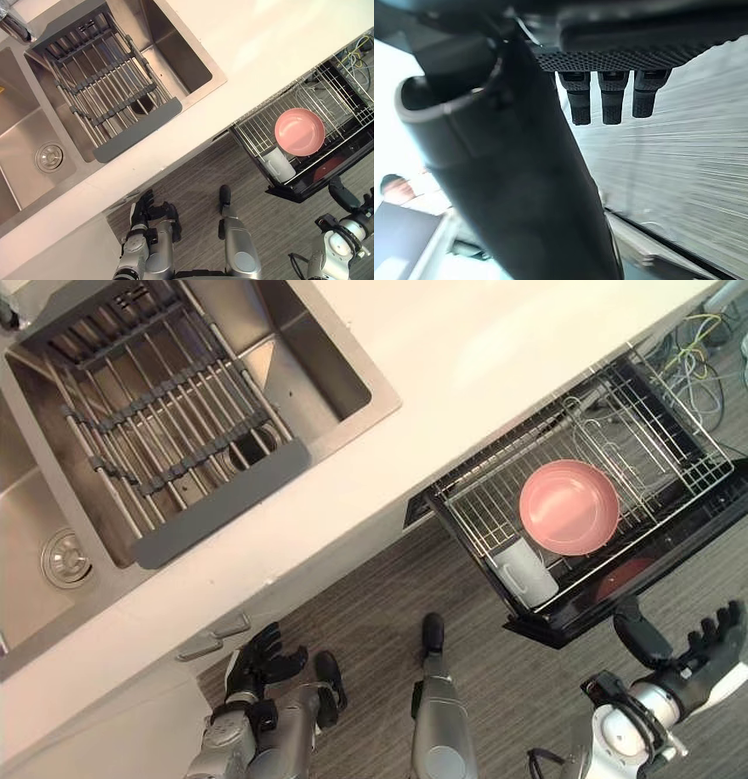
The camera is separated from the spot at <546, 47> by 2.4 in.
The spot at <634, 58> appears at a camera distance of 3.0 in.
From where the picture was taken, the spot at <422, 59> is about 2.2 in away.
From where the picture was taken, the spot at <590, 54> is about 2.9 in away.
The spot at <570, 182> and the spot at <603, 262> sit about 1.2 in from each other.
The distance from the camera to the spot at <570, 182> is 2.5 in.
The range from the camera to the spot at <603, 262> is 2.9 in.
